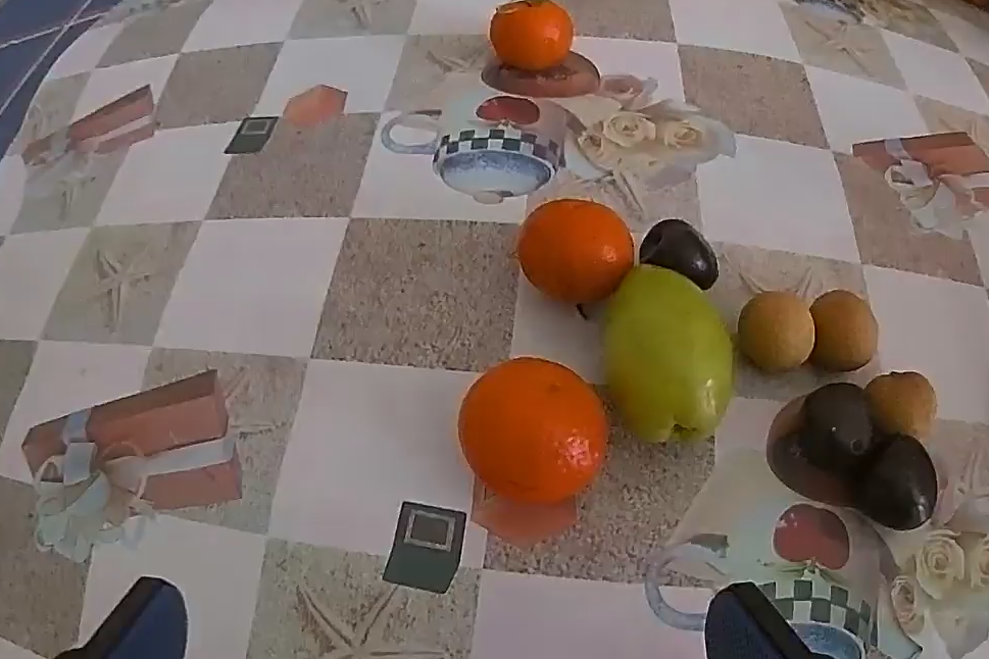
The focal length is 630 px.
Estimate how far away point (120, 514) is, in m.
0.197
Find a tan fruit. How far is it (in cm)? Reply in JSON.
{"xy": [846, 327], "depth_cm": 17.0}
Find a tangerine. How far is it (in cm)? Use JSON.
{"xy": [534, 428], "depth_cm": 15.8}
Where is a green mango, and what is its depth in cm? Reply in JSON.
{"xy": [671, 355], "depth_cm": 15.9}
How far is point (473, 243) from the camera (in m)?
0.223
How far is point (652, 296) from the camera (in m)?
0.167
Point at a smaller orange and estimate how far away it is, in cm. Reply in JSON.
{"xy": [529, 33], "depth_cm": 23.6}
